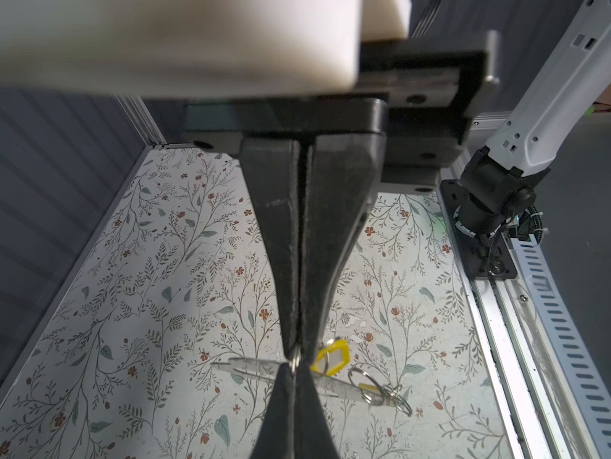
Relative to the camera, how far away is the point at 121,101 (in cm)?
63.7

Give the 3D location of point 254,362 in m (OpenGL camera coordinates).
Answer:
(-0.077, -0.183, -0.377)

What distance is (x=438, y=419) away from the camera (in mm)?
330

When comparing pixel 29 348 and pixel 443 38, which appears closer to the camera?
pixel 443 38

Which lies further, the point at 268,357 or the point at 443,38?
the point at 268,357

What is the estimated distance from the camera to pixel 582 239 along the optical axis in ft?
1.481

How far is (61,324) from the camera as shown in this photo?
1.413 ft

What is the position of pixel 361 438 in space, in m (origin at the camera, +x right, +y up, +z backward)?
(0.069, -0.243, -0.324)

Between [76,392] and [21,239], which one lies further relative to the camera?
[21,239]

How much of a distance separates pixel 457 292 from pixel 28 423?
66.8 cm

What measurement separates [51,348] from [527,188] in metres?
0.763

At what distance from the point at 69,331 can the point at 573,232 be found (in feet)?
2.884

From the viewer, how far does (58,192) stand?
0.488 m

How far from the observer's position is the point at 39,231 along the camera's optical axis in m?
0.458

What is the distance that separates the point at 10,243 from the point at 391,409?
2.140ft

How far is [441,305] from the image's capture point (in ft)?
1.338

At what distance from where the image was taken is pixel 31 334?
1.454ft
